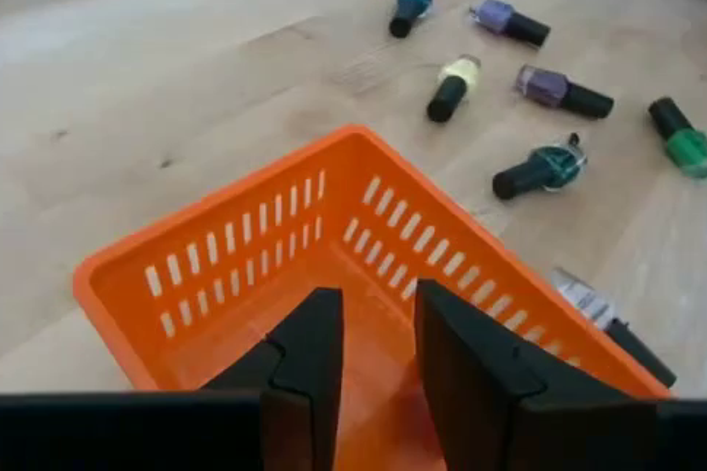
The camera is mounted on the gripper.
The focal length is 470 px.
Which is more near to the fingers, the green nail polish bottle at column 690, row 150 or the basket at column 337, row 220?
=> The basket
